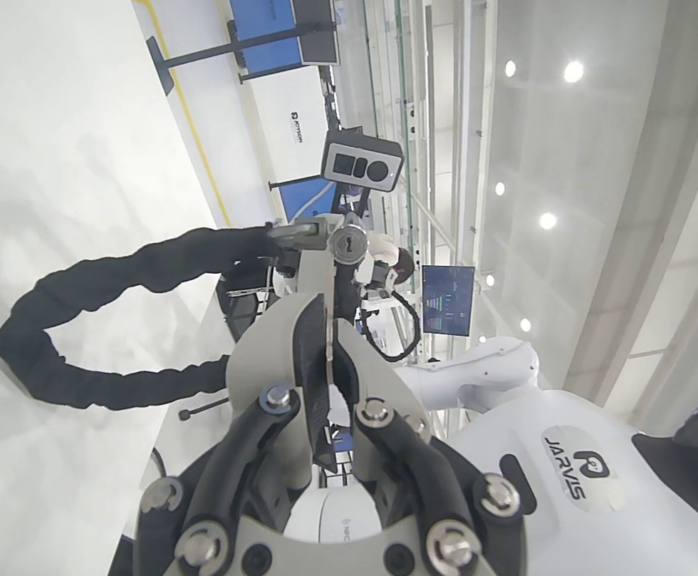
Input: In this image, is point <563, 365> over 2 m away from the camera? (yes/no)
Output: Yes
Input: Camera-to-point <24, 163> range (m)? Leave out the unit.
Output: 0.26
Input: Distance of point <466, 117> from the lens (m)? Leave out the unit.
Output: 4.47
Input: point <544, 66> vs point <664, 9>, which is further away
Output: point <544, 66>
